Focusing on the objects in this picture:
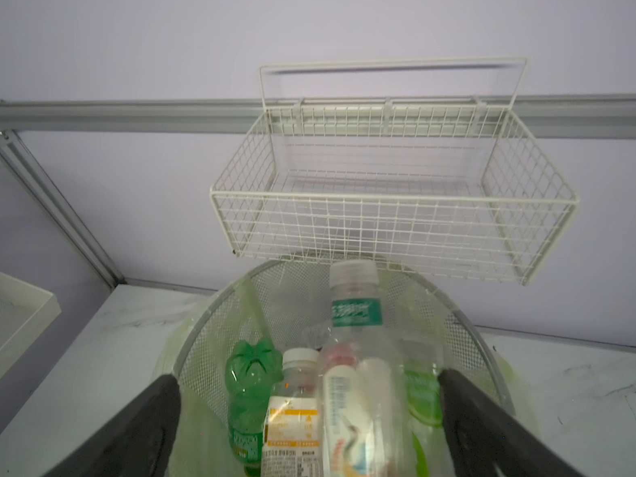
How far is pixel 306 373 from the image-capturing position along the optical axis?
0.260 metres

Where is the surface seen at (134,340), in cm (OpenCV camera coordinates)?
(-38.3, 19.7, 55.6)

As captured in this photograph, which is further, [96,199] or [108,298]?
[108,298]

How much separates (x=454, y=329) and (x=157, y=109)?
1.395 ft

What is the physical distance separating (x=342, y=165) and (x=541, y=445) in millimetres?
339

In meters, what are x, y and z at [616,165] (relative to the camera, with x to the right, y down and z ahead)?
(0.344, -0.080, 0.328)

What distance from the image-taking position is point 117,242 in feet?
1.959

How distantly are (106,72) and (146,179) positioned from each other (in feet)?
0.528

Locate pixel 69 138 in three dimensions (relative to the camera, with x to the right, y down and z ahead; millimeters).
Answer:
(-414, -155, 430)

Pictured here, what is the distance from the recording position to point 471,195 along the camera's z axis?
37.5 centimetres

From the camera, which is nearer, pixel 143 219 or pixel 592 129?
pixel 592 129

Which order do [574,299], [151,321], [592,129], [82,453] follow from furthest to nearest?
[151,321] → [574,299] → [592,129] → [82,453]

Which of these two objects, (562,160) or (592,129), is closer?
(592,129)

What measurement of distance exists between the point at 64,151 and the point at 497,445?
0.647 meters

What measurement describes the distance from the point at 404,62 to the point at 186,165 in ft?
1.115

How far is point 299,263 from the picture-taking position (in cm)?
31.2

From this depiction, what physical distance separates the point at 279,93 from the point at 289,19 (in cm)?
7.2

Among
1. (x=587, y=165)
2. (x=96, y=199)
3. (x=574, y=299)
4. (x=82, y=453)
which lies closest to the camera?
(x=82, y=453)

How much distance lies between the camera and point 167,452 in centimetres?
8.7

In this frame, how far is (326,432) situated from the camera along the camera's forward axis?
205 millimetres

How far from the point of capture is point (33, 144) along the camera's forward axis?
451 millimetres

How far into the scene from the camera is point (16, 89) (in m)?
0.383

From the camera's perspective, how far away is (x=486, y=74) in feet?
0.930
